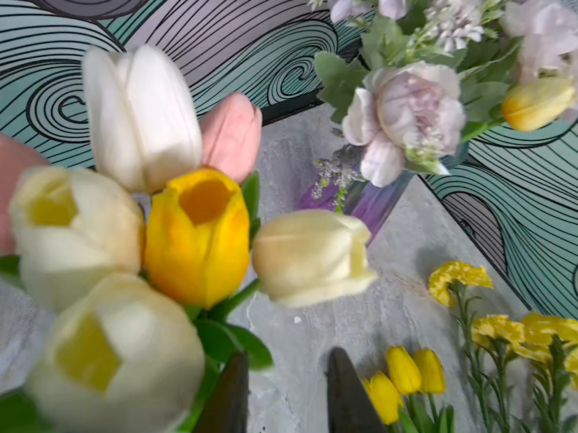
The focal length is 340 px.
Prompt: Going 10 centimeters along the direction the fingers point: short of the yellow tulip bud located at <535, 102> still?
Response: Yes

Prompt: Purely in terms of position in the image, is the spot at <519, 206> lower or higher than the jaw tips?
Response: Higher

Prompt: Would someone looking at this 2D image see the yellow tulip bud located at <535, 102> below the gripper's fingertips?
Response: No

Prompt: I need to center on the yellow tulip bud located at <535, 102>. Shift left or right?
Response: right

